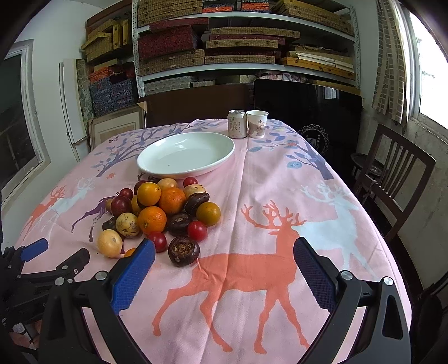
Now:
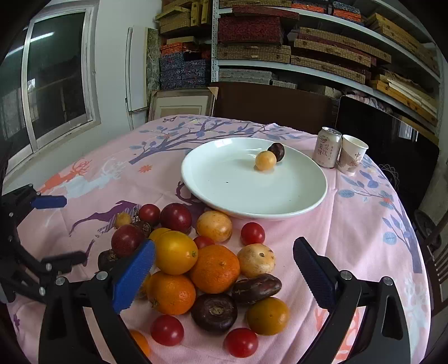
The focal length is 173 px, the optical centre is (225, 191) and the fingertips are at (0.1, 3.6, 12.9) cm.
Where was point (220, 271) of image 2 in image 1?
[174, 196]
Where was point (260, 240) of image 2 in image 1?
[195, 183]
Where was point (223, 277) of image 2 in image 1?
[177, 199]
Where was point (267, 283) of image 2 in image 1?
[200, 194]
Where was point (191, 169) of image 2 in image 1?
[143, 163]
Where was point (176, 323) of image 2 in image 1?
[160, 234]
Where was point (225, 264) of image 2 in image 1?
[175, 192]
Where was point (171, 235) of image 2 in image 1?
[144, 184]
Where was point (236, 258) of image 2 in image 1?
[182, 191]
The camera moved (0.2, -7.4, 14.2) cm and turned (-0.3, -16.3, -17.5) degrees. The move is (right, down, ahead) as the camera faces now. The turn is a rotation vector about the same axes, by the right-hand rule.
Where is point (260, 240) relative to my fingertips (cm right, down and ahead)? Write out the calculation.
Match in image 1: (195, 183)
Lens distortion: small
Corrected for the turn = (195, 183) rotated by (0.3, 16.3, 17.5) degrees = (248, 181)
Parallax in y = 181 − 240 = -59 px
Pixels from centre = 181 − 191 = -10 px
Depth = (focal length × move down − pixels from centre × move ahead) ÷ parallax = (173 × (-7.4) − (-10) × 14.2) ÷ (-59) = (-1280.2 − (-142)) ÷ (-59) = -1138.2 ÷ (-59) = 19.3 cm
Right of the camera ≈ 4.2 cm
Down from the camera ≈ 5.7 cm
From the fingertips = (right, down, depth) − fingertips = (4.2, 5.7, 19.3) − (0.1, 3.6, 12.9) = (4.1, 2.1, 6.4) cm
Is that point where the fingertips would close? no
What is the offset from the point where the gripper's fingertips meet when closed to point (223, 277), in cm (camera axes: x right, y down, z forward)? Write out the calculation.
Match in image 1: (177, 199)
Lens distortion: too large to triangulate
Depth ≈ 13.3 cm
Right of the camera ≈ -0.1 cm
Down from the camera ≈ 7.3 cm
From the fingertips = (right, down, depth) − fingertips = (-0.1, 7.3, 13.3) − (0.1, 3.6, 12.9) = (-0.2, 3.7, 0.4) cm
Is that point where the fingertips would close? no
